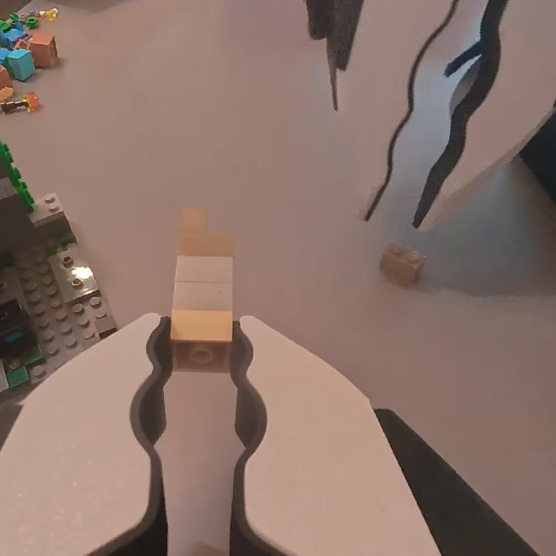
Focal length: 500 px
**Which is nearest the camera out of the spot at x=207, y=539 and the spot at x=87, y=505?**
The spot at x=87, y=505

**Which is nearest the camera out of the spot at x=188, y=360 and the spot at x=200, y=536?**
The spot at x=188, y=360

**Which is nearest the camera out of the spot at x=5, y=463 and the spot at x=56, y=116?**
The spot at x=5, y=463

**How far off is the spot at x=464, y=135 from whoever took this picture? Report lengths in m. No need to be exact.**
Roughly 0.19 m

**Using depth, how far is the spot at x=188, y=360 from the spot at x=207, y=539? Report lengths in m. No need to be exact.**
Roughly 0.07 m

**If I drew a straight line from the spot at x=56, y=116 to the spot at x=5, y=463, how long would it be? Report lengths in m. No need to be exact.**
Roughly 0.31 m

